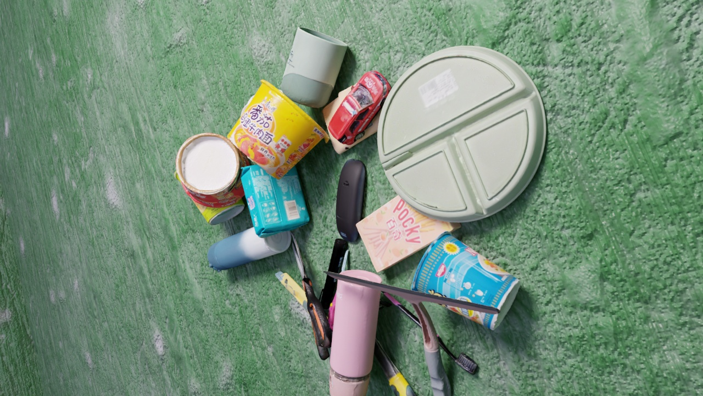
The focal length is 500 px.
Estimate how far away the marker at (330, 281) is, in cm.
85.8
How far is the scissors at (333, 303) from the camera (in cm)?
82.4
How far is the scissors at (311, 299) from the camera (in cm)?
86.9
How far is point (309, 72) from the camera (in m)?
0.769
